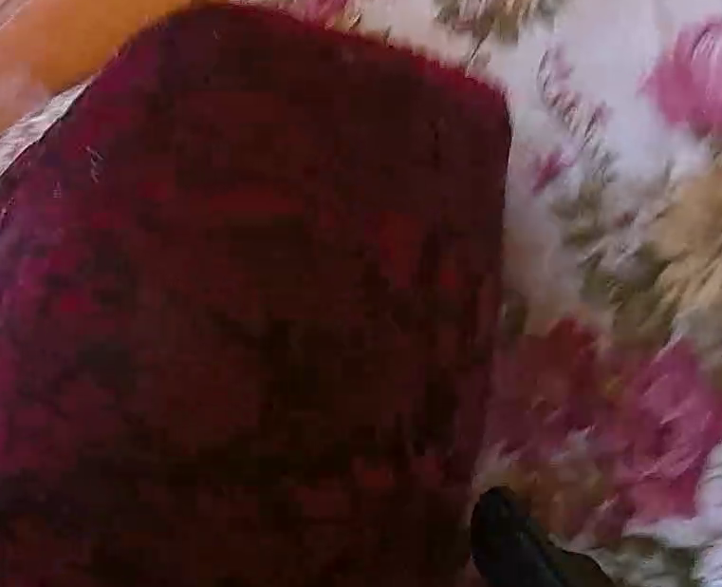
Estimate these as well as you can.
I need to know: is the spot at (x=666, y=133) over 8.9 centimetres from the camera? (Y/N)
Y.
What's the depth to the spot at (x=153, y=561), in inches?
3.5 inches.
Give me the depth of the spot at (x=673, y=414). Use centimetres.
12.4 centimetres.
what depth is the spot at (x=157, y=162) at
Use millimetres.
111 millimetres.
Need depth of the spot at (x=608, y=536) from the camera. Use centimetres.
11.8 centimetres.
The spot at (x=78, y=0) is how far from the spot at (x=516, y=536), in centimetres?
69.3 centimetres.
